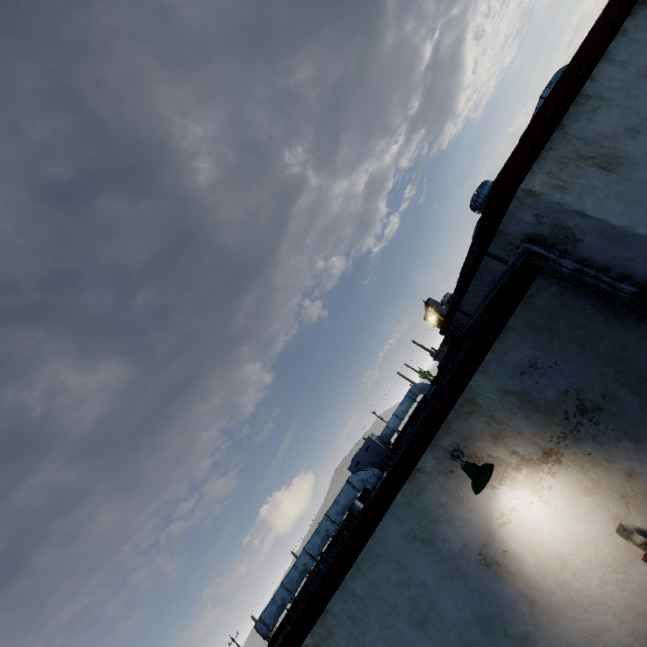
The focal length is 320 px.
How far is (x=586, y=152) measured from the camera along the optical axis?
3480 millimetres

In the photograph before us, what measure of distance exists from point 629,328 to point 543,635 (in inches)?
163

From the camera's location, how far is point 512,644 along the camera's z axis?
4.15m

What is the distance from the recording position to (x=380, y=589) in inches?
184

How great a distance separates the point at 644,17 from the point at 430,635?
7.95 m

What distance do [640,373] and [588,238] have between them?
2114 mm

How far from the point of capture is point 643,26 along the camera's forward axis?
3.55m

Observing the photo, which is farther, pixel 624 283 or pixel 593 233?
pixel 624 283

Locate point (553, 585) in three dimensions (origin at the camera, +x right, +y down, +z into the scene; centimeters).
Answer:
(295, 336, 414)

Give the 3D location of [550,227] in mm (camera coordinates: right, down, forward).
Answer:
(2728, -1148, 3889)

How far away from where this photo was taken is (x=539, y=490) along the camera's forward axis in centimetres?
436

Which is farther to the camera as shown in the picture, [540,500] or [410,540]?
[410,540]

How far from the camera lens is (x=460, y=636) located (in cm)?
432

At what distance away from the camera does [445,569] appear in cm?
450

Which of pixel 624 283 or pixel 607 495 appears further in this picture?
pixel 607 495

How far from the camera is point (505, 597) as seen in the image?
4258 millimetres

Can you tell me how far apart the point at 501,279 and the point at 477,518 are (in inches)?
155

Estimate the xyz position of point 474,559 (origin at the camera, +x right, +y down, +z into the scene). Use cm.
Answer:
(207, 323, 443)

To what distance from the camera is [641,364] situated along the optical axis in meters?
4.30

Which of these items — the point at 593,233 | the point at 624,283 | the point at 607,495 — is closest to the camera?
the point at 593,233

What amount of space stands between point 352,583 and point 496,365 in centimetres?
388

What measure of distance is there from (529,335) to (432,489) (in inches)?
105

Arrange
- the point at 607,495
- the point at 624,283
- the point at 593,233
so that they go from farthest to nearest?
the point at 607,495 → the point at 624,283 → the point at 593,233
